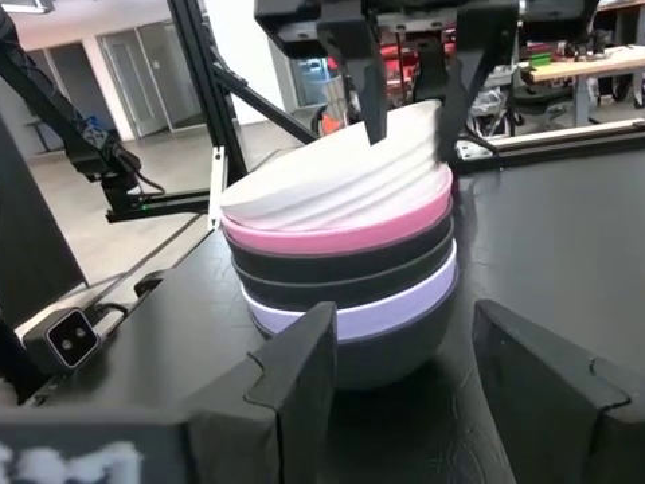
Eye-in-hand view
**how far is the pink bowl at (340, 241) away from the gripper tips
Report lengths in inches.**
4.4 in

